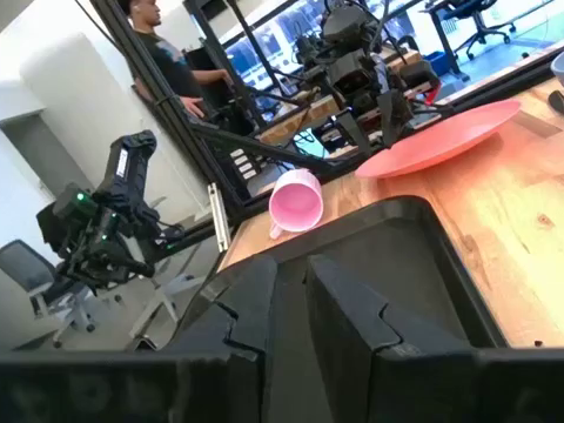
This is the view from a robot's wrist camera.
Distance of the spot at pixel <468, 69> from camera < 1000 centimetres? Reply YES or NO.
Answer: YES
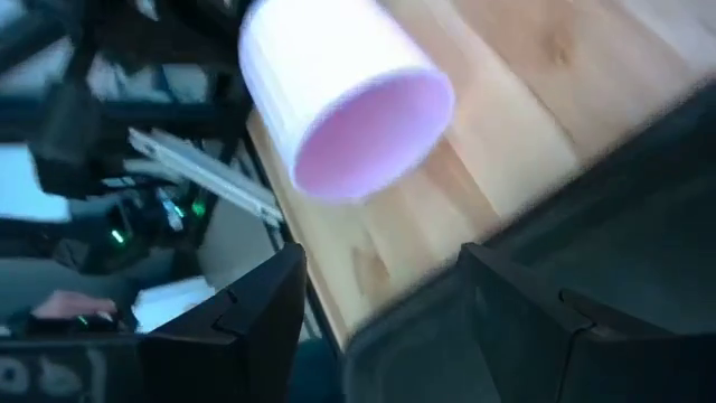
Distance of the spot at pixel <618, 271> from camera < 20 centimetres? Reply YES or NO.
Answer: YES
